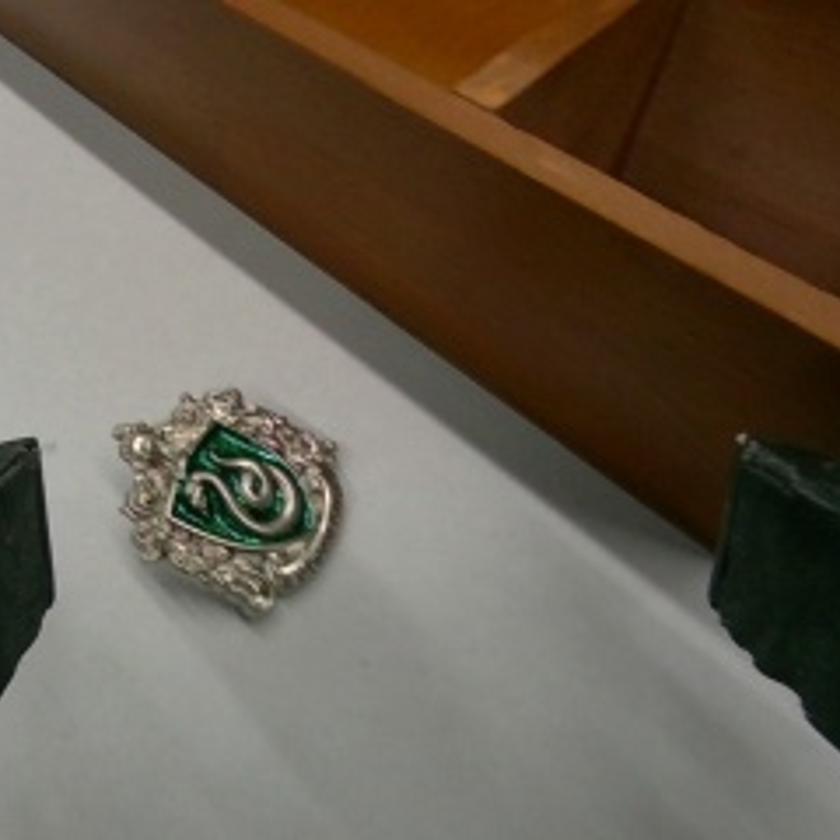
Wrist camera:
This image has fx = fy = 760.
Q: Compared with the spot now at the image centre, does the silver-green crest badge slip out of the picture later or earlier when the camera turns left?
A: later
Q: Which side of centre would the silver-green crest badge appear on in a copy of this photo wrongly mirrored left-to-right once, left or right?
A: right
